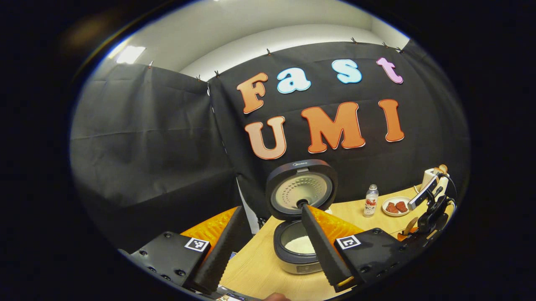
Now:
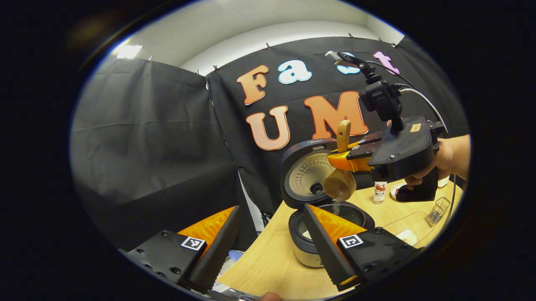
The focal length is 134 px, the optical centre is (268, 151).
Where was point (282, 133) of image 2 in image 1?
[278, 143]
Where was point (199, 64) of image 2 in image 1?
[201, 69]
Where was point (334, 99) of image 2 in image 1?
[332, 110]
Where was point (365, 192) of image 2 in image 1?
[357, 203]
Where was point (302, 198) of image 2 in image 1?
[288, 212]
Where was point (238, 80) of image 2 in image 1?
[238, 87]
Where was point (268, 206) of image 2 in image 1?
[264, 211]
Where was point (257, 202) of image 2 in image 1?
[254, 207]
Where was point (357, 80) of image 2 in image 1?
[357, 90]
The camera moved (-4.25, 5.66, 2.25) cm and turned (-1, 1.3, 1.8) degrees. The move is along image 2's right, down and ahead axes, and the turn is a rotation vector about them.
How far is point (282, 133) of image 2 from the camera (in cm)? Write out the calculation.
Same point in image 1: (278, 143)
Lens distortion: small
With the camera's turn undone = (278, 143) rotated by (1, -1.3, -1.8) degrees = (275, 140)
Parallax in x = 275 - 282 = -7 px, too small to triangulate
Depth by eye ≈ 87.2 cm
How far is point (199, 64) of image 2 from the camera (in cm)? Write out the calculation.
Same point in image 1: (201, 69)
Lens distortion: too large to triangulate
Depth by eye ≈ 108.0 cm
